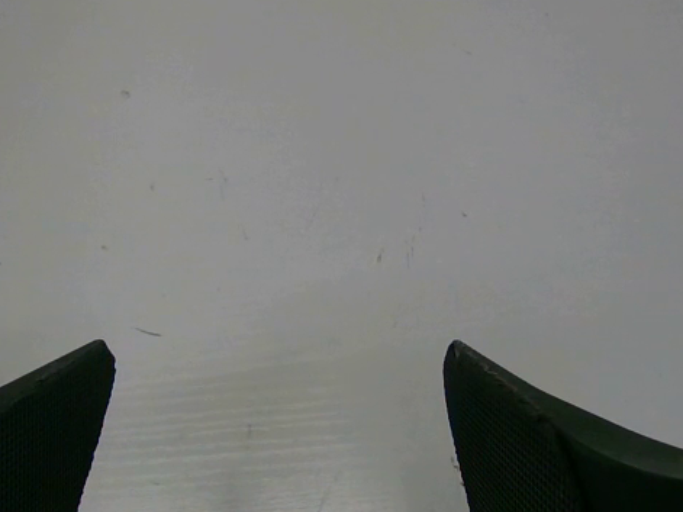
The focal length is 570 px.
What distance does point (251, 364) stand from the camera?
246mm

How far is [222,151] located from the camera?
31.6 cm

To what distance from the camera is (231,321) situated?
0.258m

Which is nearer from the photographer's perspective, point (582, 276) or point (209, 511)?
point (209, 511)

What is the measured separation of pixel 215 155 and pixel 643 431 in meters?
0.242

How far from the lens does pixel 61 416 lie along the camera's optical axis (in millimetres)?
110

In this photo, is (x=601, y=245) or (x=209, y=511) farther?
(x=601, y=245)

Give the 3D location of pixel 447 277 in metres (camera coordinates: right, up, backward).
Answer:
(0.049, -0.010, -0.270)

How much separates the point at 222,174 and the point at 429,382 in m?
0.155

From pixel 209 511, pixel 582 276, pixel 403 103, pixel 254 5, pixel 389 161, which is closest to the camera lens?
pixel 209 511

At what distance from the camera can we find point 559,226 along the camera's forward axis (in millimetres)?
285

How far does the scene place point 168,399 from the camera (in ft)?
0.778

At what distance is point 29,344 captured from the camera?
0.825 ft

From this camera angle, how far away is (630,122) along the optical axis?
322 millimetres

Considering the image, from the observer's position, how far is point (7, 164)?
31.4 cm

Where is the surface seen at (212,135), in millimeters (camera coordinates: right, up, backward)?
(-74, 68, -323)

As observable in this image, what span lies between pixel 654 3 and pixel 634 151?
0.436 feet

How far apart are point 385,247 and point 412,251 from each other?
1.3 cm

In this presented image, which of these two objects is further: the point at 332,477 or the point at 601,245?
the point at 601,245

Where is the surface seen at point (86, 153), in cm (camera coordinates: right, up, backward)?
(-14.6, 5.9, -31.8)

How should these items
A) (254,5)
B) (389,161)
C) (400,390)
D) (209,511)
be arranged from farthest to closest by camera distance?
(254,5) → (389,161) → (400,390) → (209,511)

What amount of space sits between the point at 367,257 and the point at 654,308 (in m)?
0.129
